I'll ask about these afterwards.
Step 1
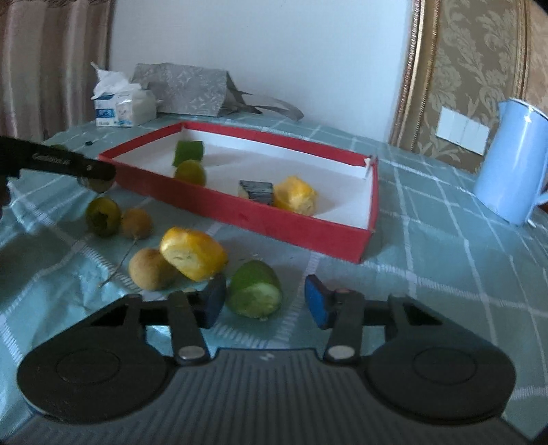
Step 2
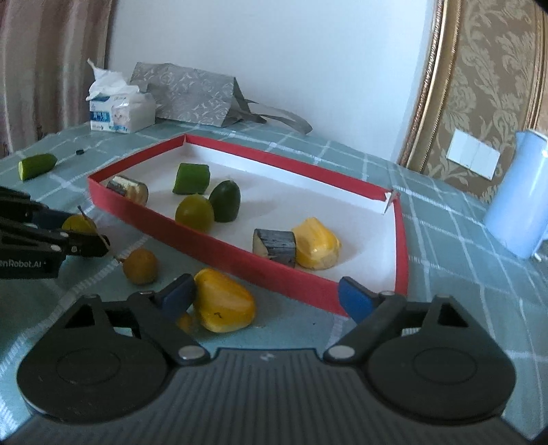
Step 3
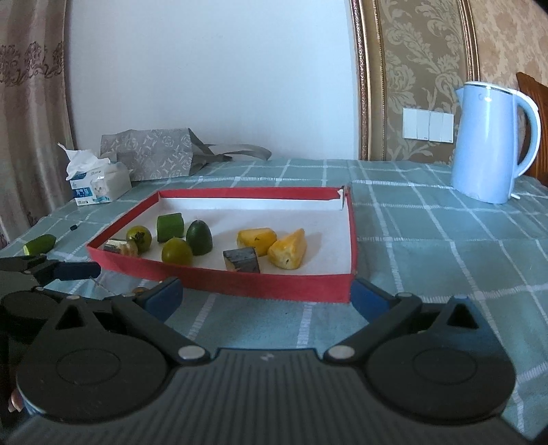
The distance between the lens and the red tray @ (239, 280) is 8.6 inches.
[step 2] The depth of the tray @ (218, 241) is 7.1 inches.
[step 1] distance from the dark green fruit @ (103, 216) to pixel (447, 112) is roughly 31.0 inches
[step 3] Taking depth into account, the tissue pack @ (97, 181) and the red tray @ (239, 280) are 17.9 inches apart.
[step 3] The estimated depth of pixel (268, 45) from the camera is 26.8 inches.
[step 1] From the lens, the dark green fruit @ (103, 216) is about 7.1 inches away.
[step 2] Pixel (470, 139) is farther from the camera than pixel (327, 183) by 7.1 inches.
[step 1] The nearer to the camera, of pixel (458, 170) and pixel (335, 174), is pixel (335, 174).
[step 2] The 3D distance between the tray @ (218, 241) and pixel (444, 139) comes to 26.4 inches.
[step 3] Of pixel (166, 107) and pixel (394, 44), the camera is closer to pixel (394, 44).
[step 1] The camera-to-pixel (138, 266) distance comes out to 5.9 inches.
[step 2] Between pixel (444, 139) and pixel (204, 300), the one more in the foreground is pixel (204, 300).
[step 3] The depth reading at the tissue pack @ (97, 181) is 18.7 inches.
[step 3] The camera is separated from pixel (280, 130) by 31.5 inches.
